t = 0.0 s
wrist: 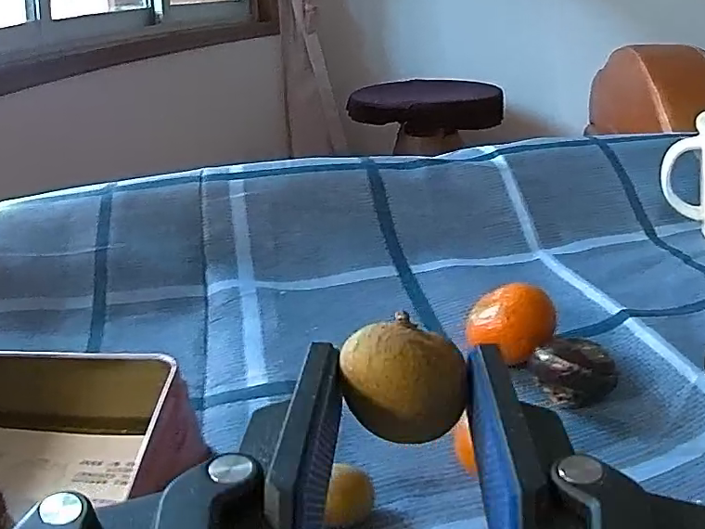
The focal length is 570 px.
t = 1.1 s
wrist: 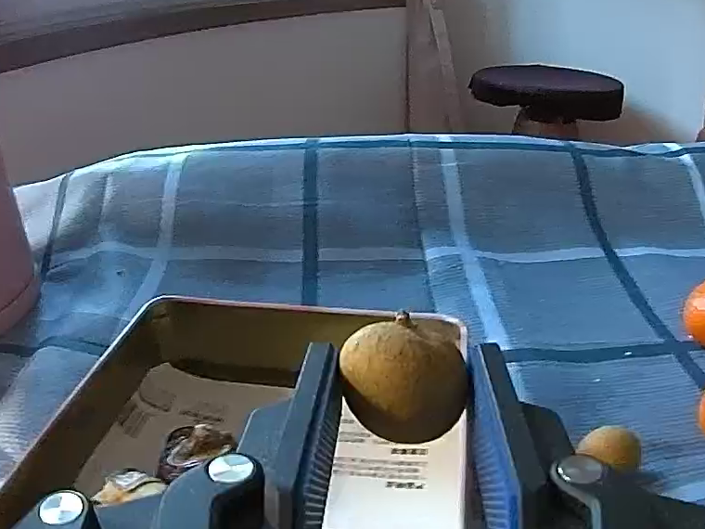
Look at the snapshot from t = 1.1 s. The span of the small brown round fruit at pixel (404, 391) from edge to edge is 2.5cm.
